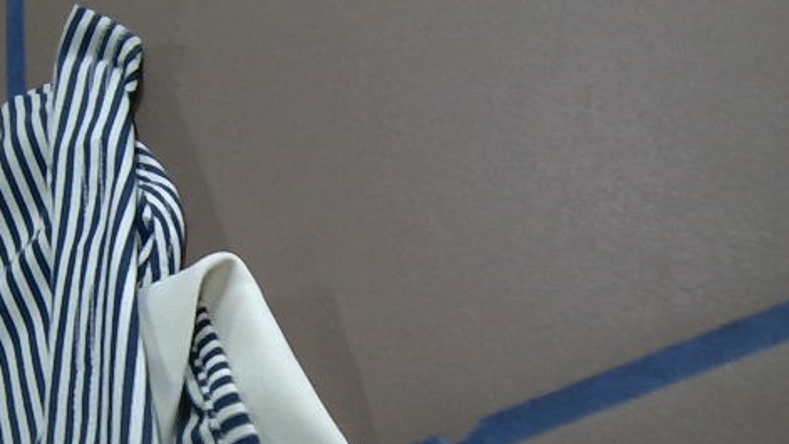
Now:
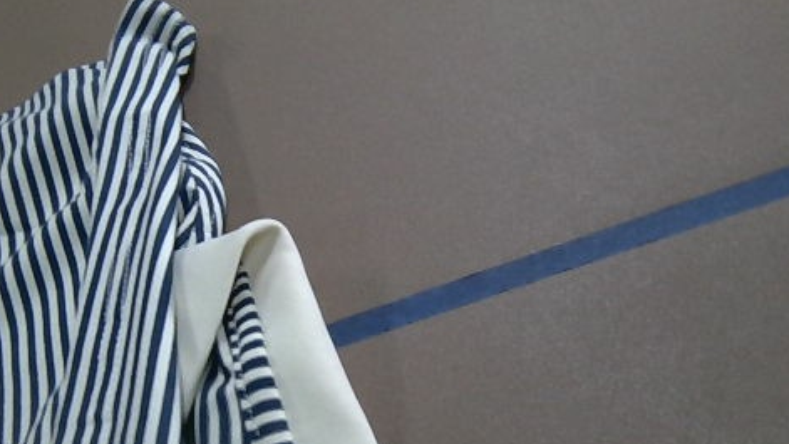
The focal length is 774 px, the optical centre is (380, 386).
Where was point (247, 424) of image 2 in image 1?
moved
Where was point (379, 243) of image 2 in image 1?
[598, 286]
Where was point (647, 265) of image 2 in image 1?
out of view
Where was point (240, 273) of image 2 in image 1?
moved
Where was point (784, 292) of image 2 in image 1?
out of view
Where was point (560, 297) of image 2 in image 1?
out of view
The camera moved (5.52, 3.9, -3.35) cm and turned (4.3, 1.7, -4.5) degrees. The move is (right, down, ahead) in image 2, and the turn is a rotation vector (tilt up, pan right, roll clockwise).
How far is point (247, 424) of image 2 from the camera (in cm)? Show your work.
In image 1: it moved, so can't triangulate
Estimated depth ≈ 21.0 cm
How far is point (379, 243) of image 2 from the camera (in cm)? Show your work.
In image 1: (598, 286)
Lens distortion: small
Corrected for the turn = (598, 286) rotated by (-4.3, -1.7, 4.5) degrees = (577, 361)
Disparity in x = 577 − 379 = 198 px
Pixels from centre = 577 − 380 = 197 px
Depth = (focal length × move right − pixels from centre × move ahead) / disparity = (774 × 5.52 − 197 × (-3.35)) / 198 = (4272.48 − (-659.95)) / 198 = 4932.43 / 198 = 24.9 cm
